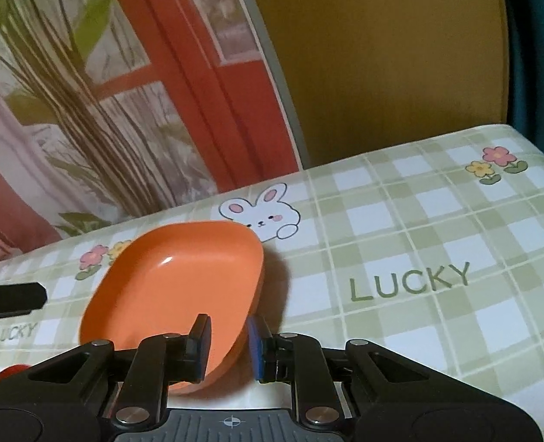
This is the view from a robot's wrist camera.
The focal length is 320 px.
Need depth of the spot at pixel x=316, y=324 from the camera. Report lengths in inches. 8.3in
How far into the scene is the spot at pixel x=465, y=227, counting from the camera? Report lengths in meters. 0.231m
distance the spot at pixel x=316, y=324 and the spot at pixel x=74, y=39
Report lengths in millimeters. 345mm
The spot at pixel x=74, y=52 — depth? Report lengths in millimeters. 258mm
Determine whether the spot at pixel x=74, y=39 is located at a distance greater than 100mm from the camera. yes
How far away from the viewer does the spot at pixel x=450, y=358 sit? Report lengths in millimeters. 165mm
